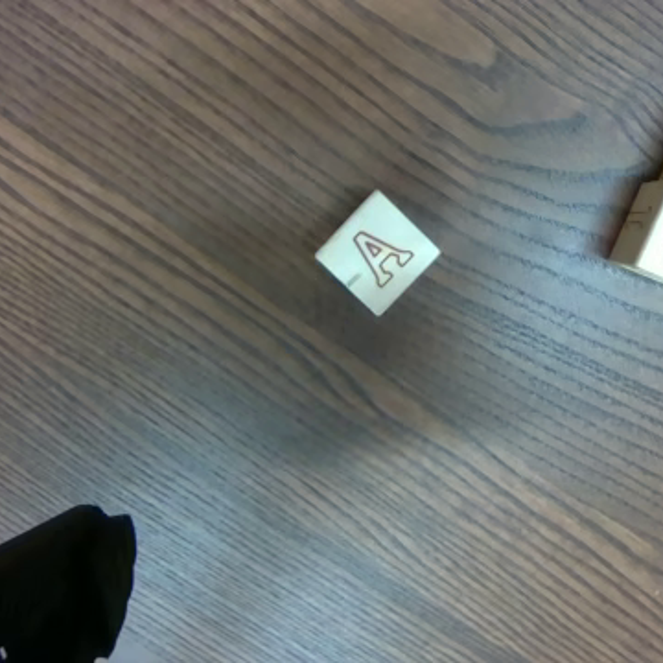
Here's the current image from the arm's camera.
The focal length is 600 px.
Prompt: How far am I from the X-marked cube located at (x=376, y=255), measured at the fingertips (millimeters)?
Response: About 115 mm.

